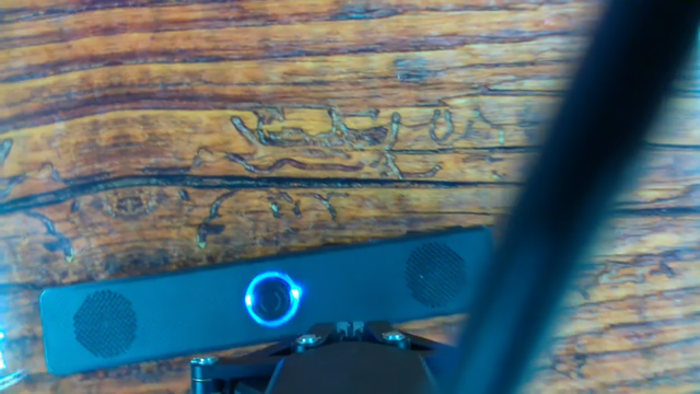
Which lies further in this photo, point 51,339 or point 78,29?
point 78,29

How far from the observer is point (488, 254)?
1.137ft

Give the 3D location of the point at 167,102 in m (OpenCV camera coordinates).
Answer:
(-0.148, -0.081, 0.394)

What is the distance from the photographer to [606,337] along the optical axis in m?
0.406

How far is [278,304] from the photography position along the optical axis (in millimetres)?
337

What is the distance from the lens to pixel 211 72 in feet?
1.292

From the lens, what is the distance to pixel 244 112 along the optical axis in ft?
1.296

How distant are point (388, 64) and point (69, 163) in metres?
0.266

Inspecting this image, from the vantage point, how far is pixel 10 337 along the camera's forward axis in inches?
15.67

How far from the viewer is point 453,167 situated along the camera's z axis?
40.0cm

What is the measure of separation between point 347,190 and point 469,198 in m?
0.100

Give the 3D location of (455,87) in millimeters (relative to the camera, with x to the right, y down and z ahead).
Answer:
(81, -94, 398)

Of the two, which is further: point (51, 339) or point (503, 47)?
point (503, 47)

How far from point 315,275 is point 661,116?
307 millimetres

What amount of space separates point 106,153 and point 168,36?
0.345 feet

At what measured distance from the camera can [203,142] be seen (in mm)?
395

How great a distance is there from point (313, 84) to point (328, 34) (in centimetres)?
4.2

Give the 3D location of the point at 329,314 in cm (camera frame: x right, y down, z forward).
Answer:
(-1.7, 7.7, 34.3)

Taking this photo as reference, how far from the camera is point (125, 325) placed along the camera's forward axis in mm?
340

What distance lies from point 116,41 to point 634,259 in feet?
1.483
